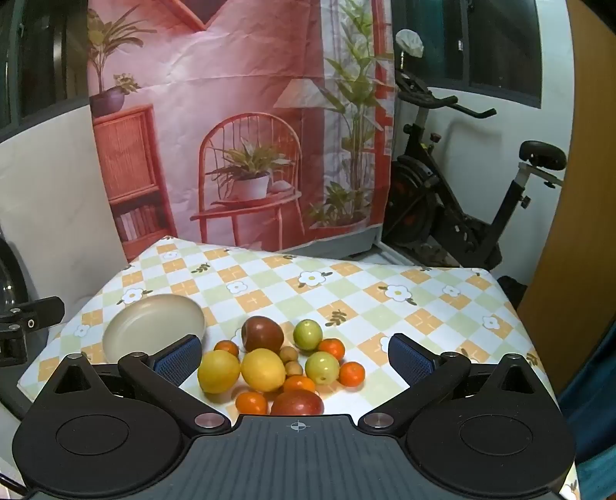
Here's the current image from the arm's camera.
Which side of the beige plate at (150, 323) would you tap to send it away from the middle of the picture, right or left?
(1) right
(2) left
1

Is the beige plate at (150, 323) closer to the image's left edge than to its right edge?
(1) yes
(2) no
1

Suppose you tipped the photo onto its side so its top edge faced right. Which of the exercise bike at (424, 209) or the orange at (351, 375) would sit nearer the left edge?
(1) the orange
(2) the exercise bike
1

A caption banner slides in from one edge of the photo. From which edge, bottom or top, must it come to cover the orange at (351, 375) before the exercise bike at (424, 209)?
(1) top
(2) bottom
2

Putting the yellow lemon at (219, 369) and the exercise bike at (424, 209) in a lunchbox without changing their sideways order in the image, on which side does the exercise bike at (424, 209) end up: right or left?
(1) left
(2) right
2

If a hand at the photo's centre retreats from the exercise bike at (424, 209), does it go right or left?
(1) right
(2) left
2

